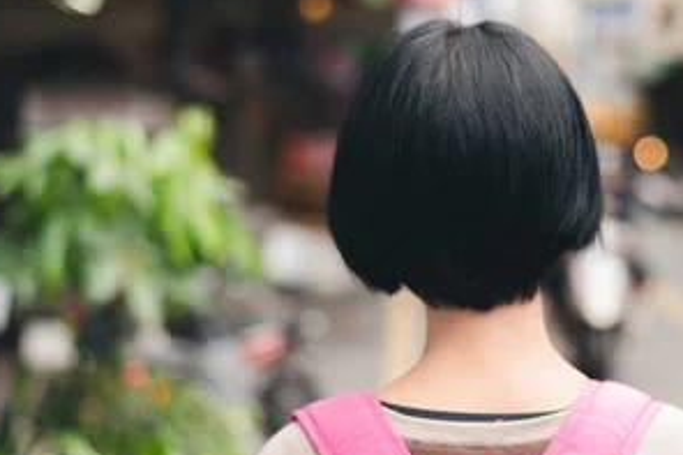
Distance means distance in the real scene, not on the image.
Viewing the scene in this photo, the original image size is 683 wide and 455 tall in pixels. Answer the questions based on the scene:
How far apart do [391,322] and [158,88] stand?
20.0ft

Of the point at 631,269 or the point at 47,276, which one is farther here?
the point at 631,269

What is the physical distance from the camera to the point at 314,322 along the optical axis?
14.0 metres

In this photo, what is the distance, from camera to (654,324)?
20.6 m

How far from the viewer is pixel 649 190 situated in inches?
2269

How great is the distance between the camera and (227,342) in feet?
33.2

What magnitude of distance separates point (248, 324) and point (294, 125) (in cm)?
2396

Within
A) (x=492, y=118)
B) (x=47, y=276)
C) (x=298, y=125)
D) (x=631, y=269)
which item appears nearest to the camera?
(x=492, y=118)

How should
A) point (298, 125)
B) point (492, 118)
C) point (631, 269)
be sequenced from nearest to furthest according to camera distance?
point (492, 118), point (631, 269), point (298, 125)

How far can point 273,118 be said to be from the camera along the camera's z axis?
101 ft

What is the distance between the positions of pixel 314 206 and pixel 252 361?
19376 mm

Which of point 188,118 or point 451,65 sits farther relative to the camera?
point 188,118

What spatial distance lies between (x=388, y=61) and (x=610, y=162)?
41.0 ft

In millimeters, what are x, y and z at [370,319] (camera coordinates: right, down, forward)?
(327, 1042, 20476)

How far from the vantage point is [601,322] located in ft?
43.7

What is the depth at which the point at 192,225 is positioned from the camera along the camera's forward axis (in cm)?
725

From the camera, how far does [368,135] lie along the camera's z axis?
7.00 ft

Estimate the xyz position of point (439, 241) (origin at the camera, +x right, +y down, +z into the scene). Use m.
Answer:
(0.12, 0.02, 2.14)

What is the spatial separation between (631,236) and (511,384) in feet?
40.2

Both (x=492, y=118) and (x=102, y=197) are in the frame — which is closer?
(x=492, y=118)

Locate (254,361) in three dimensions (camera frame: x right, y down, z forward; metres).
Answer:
(-0.48, 0.75, 10.27)

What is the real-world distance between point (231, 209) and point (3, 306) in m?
1.81

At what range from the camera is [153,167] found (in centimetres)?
727
